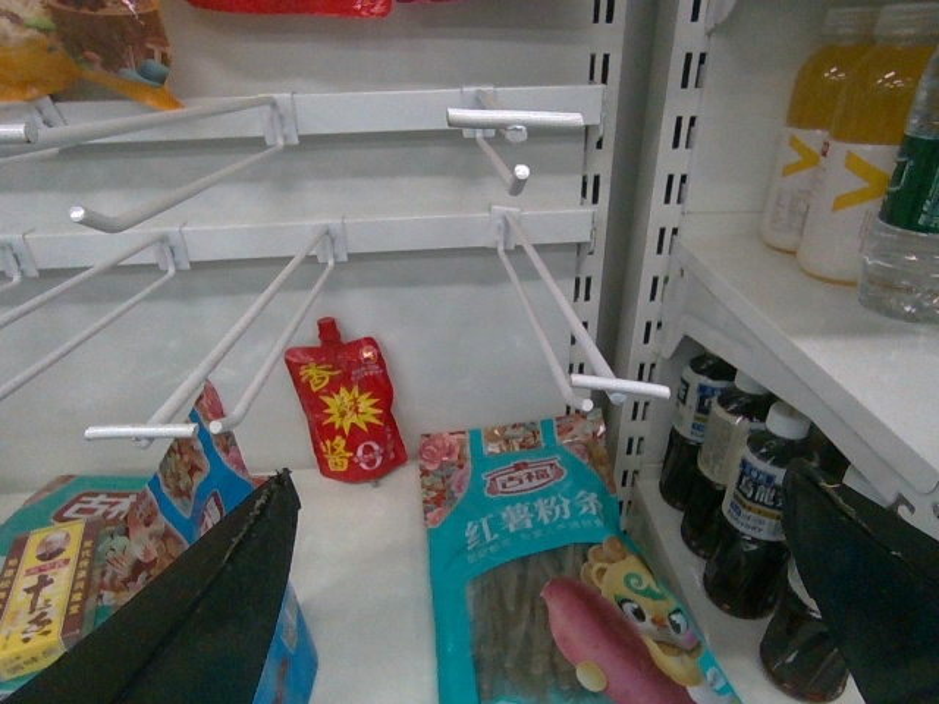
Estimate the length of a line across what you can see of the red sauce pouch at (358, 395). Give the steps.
Real size ≈ 9.0 cm
Edges: (304, 413), (391, 385)
Apparent size = √((391 − 304)² + (413 − 385)²) = 91 px
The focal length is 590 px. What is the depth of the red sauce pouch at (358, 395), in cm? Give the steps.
Distance = focal length × real size ÷ apparent size = 590 × 9.0 ÷ 91 = 58.4 cm
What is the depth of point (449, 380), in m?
0.608
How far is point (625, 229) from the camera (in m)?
0.585
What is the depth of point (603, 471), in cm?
57.7
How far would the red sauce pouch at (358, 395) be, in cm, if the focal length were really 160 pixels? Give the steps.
Distance = focal length × real size ÷ apparent size = 160 × 9.0 ÷ 91 = 15.8 cm
